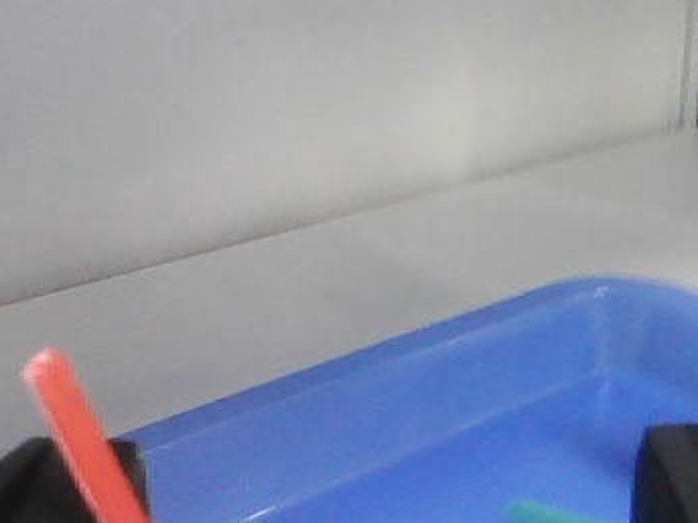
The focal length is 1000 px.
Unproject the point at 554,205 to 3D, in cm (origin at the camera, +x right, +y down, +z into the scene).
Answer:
(11.0, -3.0, 52.9)

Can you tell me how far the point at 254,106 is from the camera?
0.48 metres

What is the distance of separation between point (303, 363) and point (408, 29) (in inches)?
8.69

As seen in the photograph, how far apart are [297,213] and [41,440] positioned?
41.3cm

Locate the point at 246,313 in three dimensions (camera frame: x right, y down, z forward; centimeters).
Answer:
(-4.2, 2.1, 41.9)

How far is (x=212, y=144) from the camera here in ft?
1.57

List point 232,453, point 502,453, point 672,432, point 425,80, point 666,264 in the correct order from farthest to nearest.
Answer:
1. point 425,80
2. point 666,264
3. point 502,453
4. point 232,453
5. point 672,432

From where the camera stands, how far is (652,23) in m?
0.62

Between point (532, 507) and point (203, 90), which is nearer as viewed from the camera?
point (532, 507)

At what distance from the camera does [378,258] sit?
46.9 cm

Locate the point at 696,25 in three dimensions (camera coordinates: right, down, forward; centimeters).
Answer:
(22.3, -15.2, 63.1)

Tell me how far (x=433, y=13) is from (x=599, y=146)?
6.37 inches

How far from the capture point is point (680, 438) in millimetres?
102

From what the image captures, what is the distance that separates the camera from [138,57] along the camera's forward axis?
447 millimetres

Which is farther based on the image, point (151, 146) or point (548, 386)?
point (151, 146)

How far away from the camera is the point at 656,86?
0.64 m

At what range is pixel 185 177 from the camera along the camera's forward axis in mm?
477

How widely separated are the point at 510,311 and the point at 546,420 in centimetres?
4.0

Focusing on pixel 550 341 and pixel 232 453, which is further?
pixel 550 341

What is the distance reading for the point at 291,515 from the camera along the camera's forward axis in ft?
0.97

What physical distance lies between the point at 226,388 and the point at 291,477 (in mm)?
67

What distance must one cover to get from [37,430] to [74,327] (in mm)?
74

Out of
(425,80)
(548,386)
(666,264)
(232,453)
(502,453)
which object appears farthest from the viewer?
(425,80)
